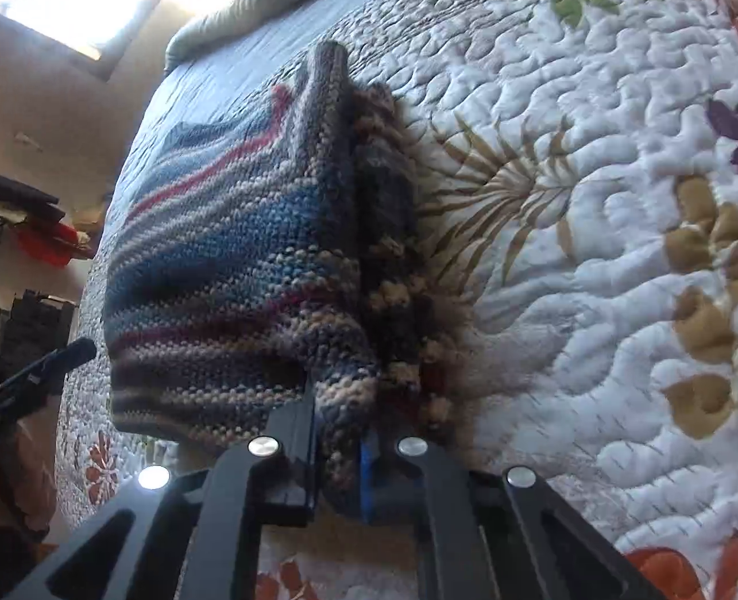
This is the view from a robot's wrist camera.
depth reading for the surface at (421, 187) (inches) = 6.5
depth reading for the surface at (392, 437) (inches) = 3.4
depth reading for the surface at (537, 77) (inches) = 5.5
depth reading for the surface at (429, 344) (inches) = 5.2
depth reading for the surface at (391, 335) (inches) = 4.7
depth reading for the surface at (79, 209) (inches) = 74.7
depth at the surface at (471, 384) (inches) = 4.9
